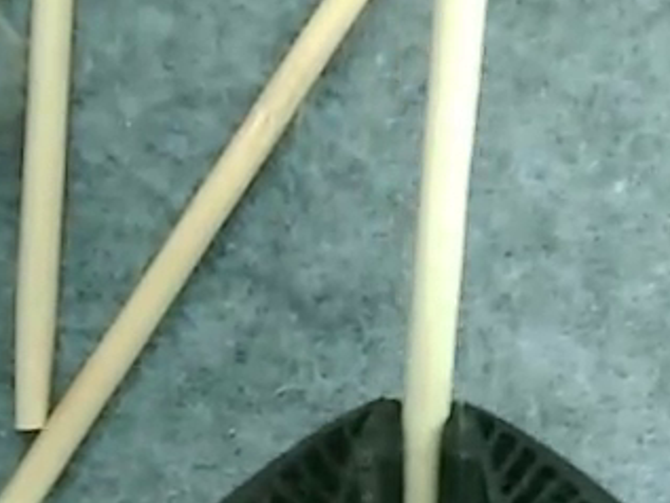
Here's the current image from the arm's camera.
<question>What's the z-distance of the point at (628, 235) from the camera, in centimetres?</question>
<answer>14.7 cm from the camera.</answer>
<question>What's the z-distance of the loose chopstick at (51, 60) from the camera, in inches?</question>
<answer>Close to 6.2 in.</answer>
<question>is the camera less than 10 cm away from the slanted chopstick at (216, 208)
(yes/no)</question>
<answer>No</answer>
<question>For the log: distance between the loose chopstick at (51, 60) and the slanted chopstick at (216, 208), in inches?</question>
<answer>Looks like 1.4 in.</answer>
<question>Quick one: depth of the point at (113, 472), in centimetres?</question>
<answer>Approximately 15.3 cm.</answer>
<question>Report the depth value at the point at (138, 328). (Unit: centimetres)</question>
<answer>About 15.2 cm.</answer>
